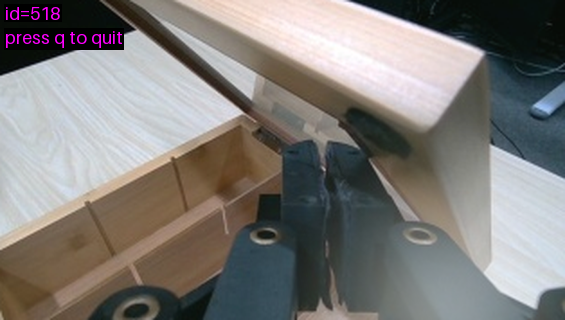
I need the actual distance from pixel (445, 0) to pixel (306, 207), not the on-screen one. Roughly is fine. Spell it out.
Two hundred thirty-nine centimetres
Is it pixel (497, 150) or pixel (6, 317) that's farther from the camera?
Pixel (497, 150)
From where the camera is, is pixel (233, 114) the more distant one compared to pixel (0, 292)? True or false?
True
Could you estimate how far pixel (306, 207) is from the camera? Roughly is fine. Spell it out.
Eight centimetres
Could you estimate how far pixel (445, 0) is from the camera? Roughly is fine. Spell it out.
Two hundred eleven centimetres
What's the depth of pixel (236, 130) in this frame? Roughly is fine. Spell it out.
Thirty-four centimetres
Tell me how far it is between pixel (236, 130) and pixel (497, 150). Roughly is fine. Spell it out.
Twenty-nine centimetres
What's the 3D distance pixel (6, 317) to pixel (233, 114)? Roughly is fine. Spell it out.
Thirty-two centimetres
